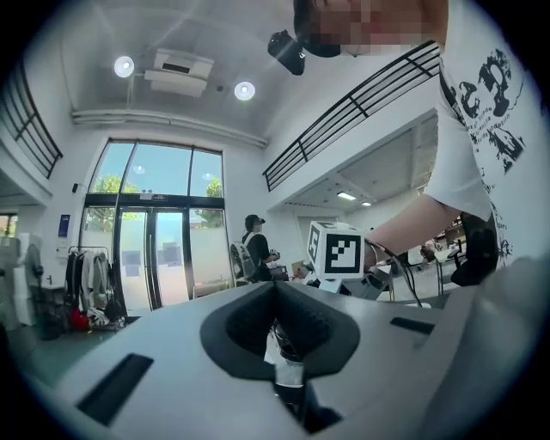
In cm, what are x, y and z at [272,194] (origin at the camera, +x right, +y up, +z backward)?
(-8.2, 88.1, -459.0)

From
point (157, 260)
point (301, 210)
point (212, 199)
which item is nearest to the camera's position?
point (157, 260)

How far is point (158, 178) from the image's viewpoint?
300.7 centimetres

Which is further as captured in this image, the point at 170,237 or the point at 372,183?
the point at 372,183

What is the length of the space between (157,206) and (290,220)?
4.558 m

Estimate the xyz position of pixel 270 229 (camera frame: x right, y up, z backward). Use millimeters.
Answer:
(-172, -379, -4550)

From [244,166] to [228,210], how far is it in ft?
6.228

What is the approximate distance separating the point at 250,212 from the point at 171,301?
11.372 ft

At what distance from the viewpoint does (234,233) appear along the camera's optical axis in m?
3.768

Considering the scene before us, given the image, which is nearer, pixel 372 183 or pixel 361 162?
pixel 361 162

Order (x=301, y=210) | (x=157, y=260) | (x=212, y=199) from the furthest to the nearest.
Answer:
(x=301, y=210), (x=212, y=199), (x=157, y=260)

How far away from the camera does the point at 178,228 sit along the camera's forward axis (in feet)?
10.124

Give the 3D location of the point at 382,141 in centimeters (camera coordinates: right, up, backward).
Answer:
(211.4, 153.2, -188.6)

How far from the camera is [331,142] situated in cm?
293.7

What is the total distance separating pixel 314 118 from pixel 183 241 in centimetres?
516.8

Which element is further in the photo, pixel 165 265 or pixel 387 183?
pixel 387 183

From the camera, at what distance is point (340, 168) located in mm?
2749

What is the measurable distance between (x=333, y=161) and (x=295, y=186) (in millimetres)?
1291

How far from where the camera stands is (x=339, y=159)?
266.8cm

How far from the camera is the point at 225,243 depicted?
12.205ft

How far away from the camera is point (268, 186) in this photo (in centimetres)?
496.1

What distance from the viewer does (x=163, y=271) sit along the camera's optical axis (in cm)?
258.0

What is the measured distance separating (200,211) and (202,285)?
2.078 m
